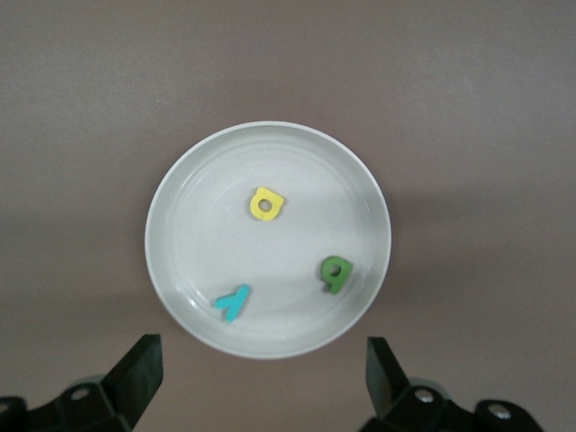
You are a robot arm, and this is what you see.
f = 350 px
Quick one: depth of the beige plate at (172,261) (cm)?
Estimated at 29.1cm.
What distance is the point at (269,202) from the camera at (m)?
Its depth is about 0.296m.
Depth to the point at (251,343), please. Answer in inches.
Looks like 12.1in.
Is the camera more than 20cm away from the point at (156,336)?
Nope.
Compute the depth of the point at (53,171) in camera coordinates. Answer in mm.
283mm from the camera.
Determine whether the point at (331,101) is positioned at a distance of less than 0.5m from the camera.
Yep.
